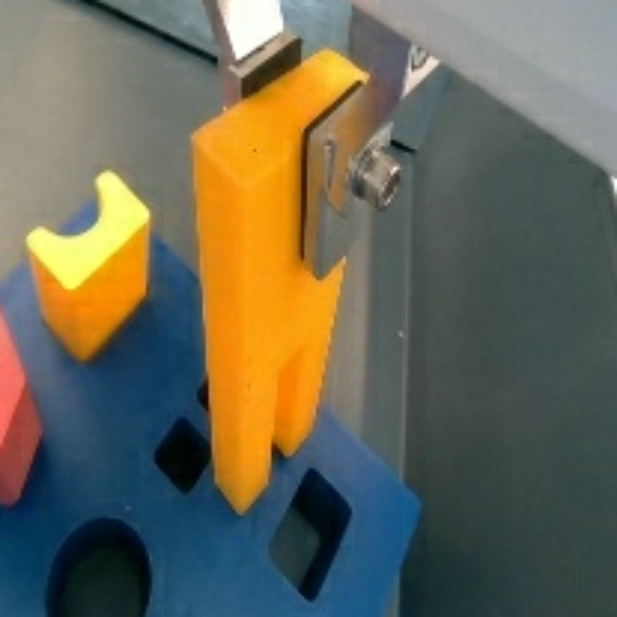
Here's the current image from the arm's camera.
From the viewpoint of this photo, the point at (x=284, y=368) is 8.2 inches away.
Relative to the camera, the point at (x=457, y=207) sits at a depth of 14.6 inches.
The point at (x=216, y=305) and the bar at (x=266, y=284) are 0.7 inches apart.
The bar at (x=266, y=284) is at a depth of 5.7 inches.
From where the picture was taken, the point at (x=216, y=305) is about 5.9 inches away.
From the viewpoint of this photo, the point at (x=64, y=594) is 8.7 inches away.
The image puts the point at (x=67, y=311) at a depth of 7.9 inches.
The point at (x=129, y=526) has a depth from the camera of 8.1 inches.
